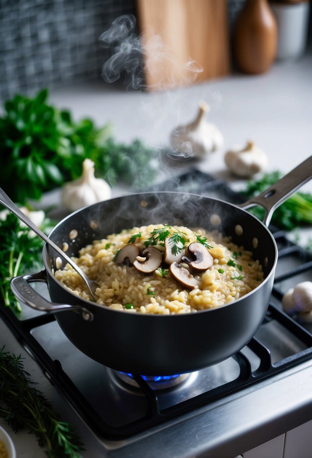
Question: Tell me the distance from the camera to the sliced mushroom @ x=183, y=277. [centimeters]
Answer: About 86.2 cm

Question: Width of the mushroom slice @ x=198, y=257 please. [centimeters]
Answer: About 2.8 cm

Question: What is the real-world size of the risotto at its longest? [centimeters]
Answer: About 22.3 cm

